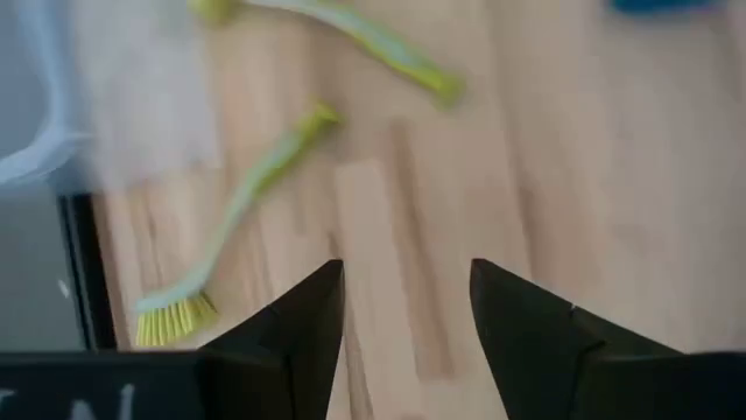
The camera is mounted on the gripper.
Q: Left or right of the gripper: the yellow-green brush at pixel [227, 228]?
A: Left, no doubt.
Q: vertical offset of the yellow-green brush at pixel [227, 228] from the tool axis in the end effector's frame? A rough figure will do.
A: Shift 6 centimetres down.
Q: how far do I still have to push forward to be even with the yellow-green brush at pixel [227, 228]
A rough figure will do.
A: About 19 centimetres along the axis.
